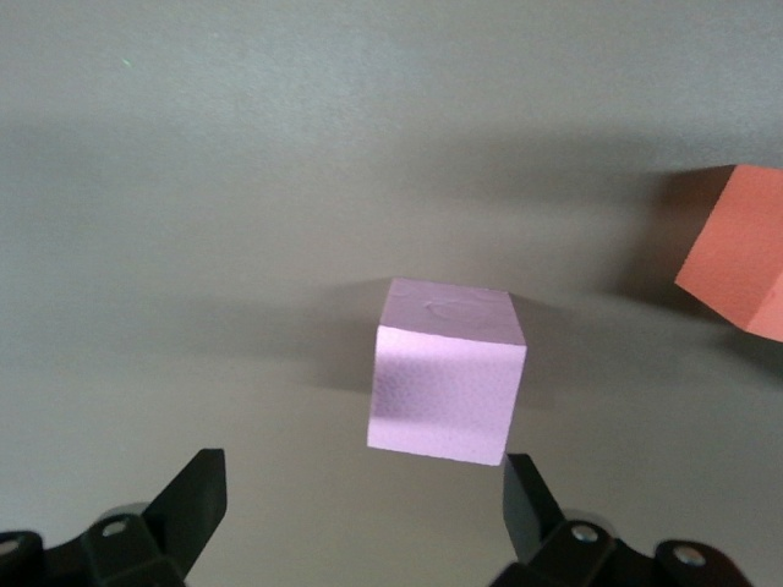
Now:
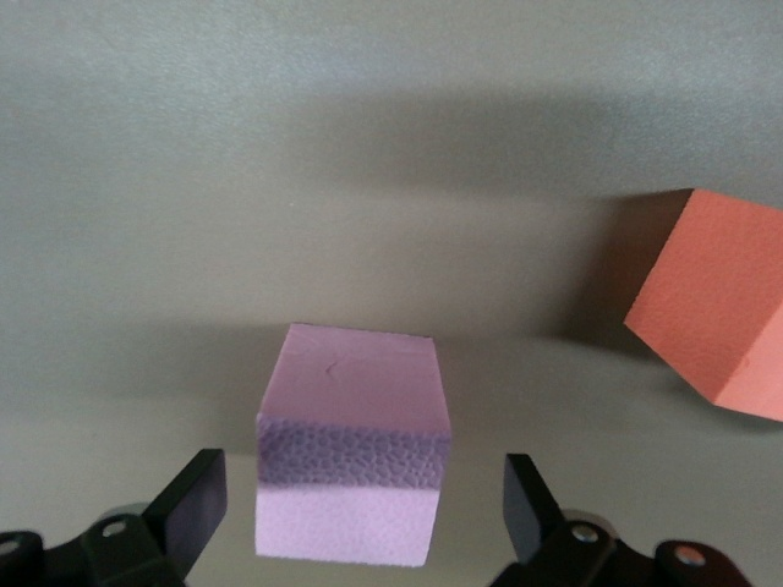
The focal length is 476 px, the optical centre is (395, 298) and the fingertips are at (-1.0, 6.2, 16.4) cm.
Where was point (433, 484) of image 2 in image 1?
[511, 390]
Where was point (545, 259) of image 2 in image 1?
[604, 225]
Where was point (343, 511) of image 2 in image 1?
[438, 411]
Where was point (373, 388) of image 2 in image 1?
[463, 319]
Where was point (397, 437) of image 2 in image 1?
[484, 348]
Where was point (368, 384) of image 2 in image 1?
[459, 316]
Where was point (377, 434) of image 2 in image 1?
[469, 346]
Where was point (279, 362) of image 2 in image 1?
[388, 299]
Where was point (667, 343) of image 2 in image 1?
[709, 291]
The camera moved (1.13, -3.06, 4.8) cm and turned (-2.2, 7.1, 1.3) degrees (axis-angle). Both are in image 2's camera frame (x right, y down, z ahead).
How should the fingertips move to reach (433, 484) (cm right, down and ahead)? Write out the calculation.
In image 1: (511, 390)
Lens distortion: small
With the camera's turn undone = (511, 390) rotated by (2.2, -7.1, -1.3) degrees = (451, 367)
Disparity in y = 367 - 484 = -117 px
Pixels from centre = 367 - 298 = 69 px
Depth = (focal length · move down - pixels from centre · move ahead) / disparity = (476 · (-3.06) - 69 · 4.8) / (-117) = (-1456.56 - 331.2) / (-117) = -1787.76 / (-117) = 15.3 cm
Right of the camera = (x - centre x) · depth / focal length = (433 - 395) · 15.3 / 476 = 1.2 cm
Down from the camera = (y - centre y) · depth / focal length = (484 - 298) · 15.3 / 476 = 6.0 cm
Offset = (right, down, depth) - fingertips = (1.2, 6.0, 15.3) - (-1.0, 6.2, 16.4) = (2.2, -0.2, -1.1) cm
Between the fingers? maybe
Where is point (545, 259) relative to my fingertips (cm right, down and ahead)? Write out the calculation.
In image 1: (604, 225)
Lens distortion: small
With the camera's turn undone = (604, 225) rotated by (2.2, -7.1, -1.3) degrees = (536, 206)
Disparity in y = 206 - 259 = -53 px
Pixels from centre = 206 - 298 = -92 px
Depth = (focal length · move down - pixels from centre · move ahead) / disparity = (476 · (-3.06) - (-92) · 4.8) / (-53) = (-1456.56 - (-441.6)) / (-53) = -1014.96 / (-53) = 19.2 cm
Right of the camera = (x - centre x) · depth / focal length = (545 - 395) · 19.2 / 476 = 6.1 cm
Down from the camera = (y - centre y) · depth / focal length = (259 - 298) · 19.2 / 476 = -1.6 cm
Offset = (right, down, depth) - fingertips = (6.1, -1.6, 19.2) - (-1.0, 6.2, 16.4) = (7.1, -7.8, 2.8) cm
Between the fingers? no
